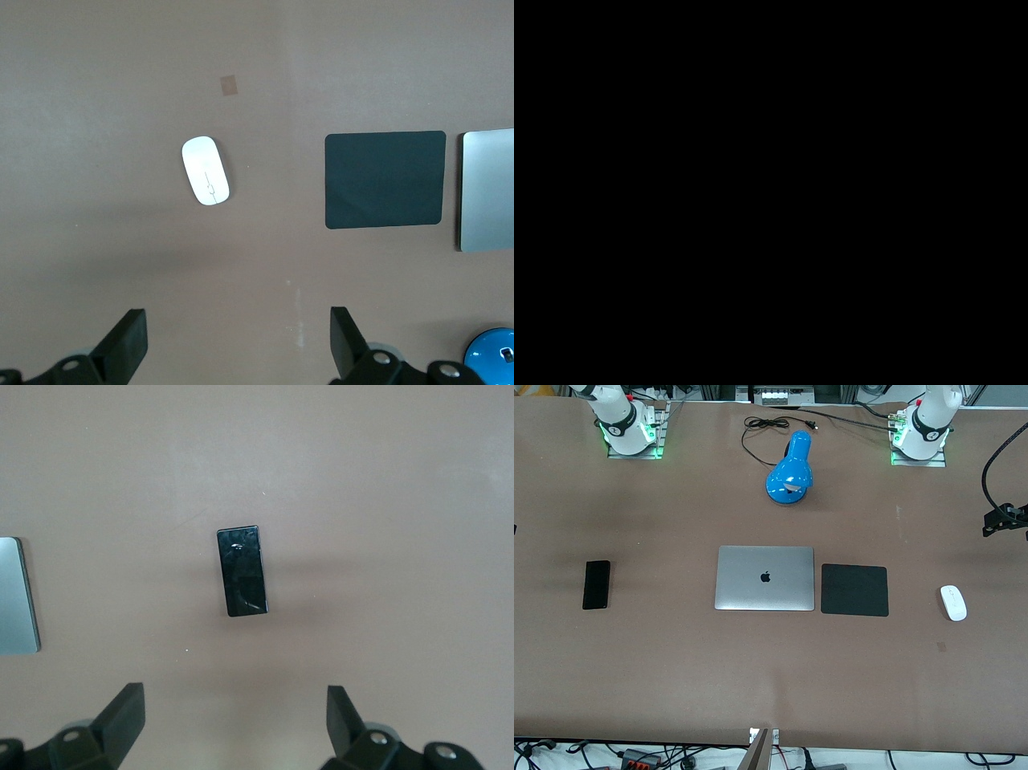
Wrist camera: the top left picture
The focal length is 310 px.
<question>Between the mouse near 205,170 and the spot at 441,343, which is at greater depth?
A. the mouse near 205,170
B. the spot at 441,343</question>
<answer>B</answer>
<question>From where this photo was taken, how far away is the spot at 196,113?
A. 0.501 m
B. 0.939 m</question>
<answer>A</answer>
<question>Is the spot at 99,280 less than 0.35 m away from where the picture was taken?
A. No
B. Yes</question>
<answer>A</answer>
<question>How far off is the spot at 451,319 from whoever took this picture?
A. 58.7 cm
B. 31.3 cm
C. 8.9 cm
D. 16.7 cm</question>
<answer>A</answer>
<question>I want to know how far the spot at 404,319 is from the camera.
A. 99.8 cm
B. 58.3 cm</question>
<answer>B</answer>
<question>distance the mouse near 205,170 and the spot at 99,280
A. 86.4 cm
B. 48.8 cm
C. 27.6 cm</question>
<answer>C</answer>
